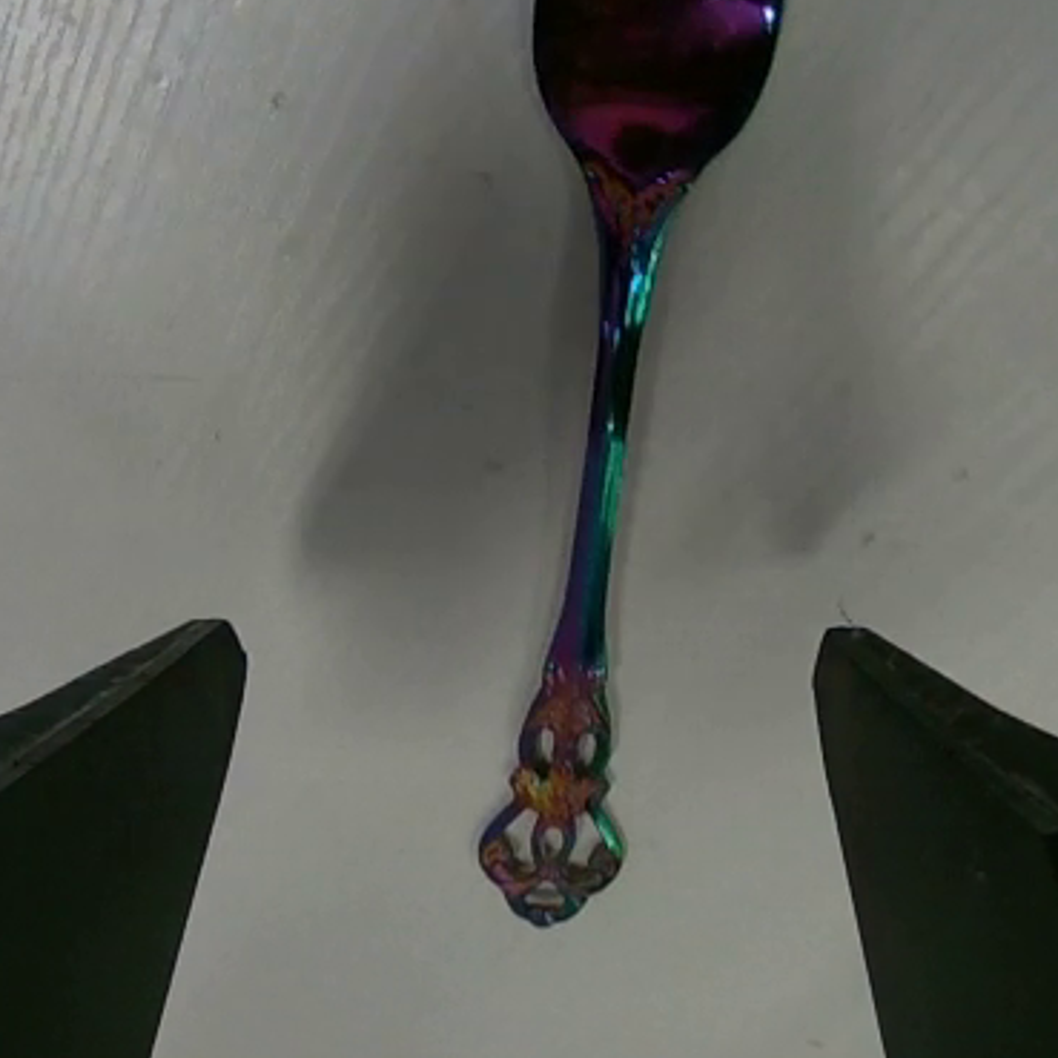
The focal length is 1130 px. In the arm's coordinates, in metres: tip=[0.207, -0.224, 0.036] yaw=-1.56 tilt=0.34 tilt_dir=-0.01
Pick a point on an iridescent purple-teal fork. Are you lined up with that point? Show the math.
Iridescent purple-teal fork: at (620, 391)
Where the gripper would land: (527, 568)
Gap right in the image ≈ 0.013 m
Gap up in the image ≈ 0.031 m
Image right, in the arm's axes = (cos(yaw), sin(yaw)) = (cos(-1.56), sin(-1.56)) = (0.011, -1.000)
Image up, in the arm's axes = (-sin(yaw), cos(yaw)) = (1.000, 0.011)
Move = gap right · image right + gap up · image up = 0.013 · (0.011, -1.000) + 0.031 · (1.000, 0.011) = (0.031, -0.013) m
New position = tip + move = (0.207, -0.224) + (0.031, -0.013) = (0.238, -0.237) m
Distance to move = √(0.031² + (-0.013)²) = 0.034 m
Lined up (within 0.02 m)? 0.034 ≥ 0.02, so no
